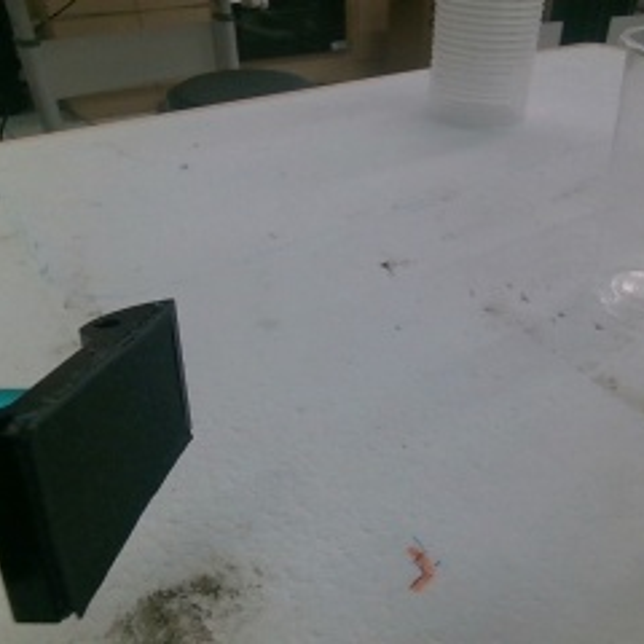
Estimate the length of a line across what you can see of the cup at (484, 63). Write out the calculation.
Physical size ≈ 6.6 cm
Edge pixels: (433, 63), (532, 63)
Apparent size = 532 − 433 = 99 px
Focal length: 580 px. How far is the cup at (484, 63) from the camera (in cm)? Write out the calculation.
Depth = focal length × physical size / apparent size = 580 × 6.6 / 99 = 38.7 cm
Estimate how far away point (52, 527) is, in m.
0.06
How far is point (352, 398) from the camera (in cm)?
18.3
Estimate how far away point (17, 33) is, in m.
1.40
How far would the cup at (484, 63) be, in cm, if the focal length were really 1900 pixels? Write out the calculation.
Depth = focal length × physical size / apparent size = 1900 × 6.6 / 99 = 126.7 cm
